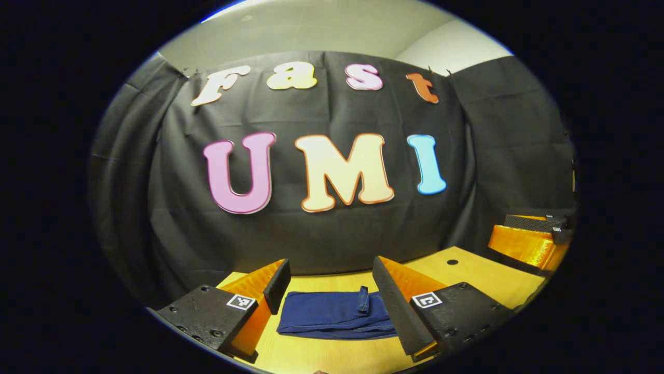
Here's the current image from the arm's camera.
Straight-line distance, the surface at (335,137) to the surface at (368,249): 490 mm.
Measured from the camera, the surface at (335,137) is 572 mm away.
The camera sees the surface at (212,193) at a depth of 518 mm.
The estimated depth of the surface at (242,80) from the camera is 546 mm.
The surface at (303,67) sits 581 mm from the camera.
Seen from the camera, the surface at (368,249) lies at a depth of 584 mm.
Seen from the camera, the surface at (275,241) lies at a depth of 552 mm.
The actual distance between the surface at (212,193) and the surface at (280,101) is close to 493 mm.
